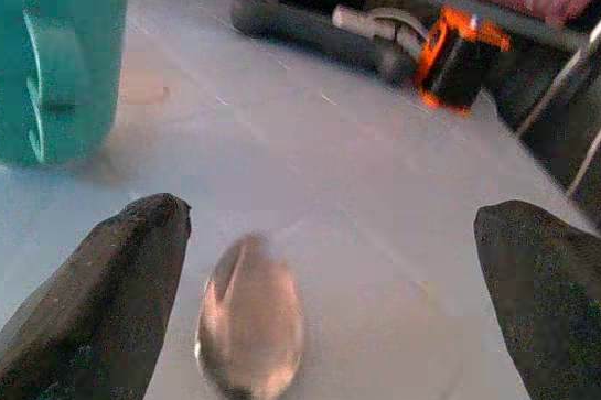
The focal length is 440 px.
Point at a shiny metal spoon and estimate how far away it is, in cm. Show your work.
Position in the image: (250, 325)
Edge pixels: (195, 336), (302, 352)
Size in pixels = √((302 - 195)² + (352 - 336)²) = 108 px
Real size ≈ 4.3 cm
Depth = focal length · real size / size in pixels = 440 · 4.3 / 108 = 17.5 cm
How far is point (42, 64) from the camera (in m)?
0.157
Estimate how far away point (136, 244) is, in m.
0.073
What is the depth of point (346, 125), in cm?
37.2
